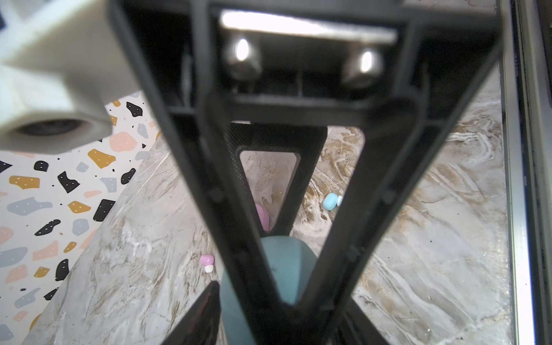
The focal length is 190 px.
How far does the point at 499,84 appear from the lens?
22.6cm

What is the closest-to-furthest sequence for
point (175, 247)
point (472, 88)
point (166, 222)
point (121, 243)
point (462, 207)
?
point (472, 88)
point (462, 207)
point (175, 247)
point (166, 222)
point (121, 243)

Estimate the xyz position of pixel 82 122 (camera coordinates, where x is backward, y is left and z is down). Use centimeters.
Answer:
(-7.5, 7.4, -2.2)

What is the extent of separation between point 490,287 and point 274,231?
0.19 m

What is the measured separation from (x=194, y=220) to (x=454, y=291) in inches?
13.69

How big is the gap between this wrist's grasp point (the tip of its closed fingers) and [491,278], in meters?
0.20

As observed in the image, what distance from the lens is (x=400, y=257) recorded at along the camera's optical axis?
0.19 meters

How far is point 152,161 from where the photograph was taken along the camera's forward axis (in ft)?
1.72

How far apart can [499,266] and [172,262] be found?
1.301 ft

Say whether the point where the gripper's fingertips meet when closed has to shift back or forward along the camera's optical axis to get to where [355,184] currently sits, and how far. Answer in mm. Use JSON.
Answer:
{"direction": "back", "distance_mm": 45}

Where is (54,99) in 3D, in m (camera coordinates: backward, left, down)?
(-0.062, 0.069, -0.025)

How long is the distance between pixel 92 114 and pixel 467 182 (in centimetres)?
29.4

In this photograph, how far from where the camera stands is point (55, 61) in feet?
0.20

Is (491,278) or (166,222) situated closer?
(491,278)

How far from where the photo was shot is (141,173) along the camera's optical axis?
1.712 ft

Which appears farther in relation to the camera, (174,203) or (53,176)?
(53,176)

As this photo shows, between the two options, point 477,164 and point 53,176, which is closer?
point 477,164

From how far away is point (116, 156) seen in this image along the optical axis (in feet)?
1.71

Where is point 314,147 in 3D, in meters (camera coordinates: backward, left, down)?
(-0.116, -0.025, -0.019)

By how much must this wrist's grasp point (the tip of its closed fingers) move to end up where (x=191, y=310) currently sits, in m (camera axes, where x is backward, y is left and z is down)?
(0.020, 0.031, -0.005)

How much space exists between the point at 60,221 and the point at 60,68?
23.18 inches

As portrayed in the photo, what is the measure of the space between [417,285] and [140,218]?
491 mm

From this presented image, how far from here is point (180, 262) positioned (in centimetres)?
31.6

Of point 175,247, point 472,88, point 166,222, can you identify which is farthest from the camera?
point 166,222

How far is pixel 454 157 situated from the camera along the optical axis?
8.33 inches

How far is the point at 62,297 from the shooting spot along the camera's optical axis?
1.386ft

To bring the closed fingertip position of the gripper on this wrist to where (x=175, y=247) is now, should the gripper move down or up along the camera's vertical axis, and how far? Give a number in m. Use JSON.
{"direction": "down", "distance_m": 0.055}
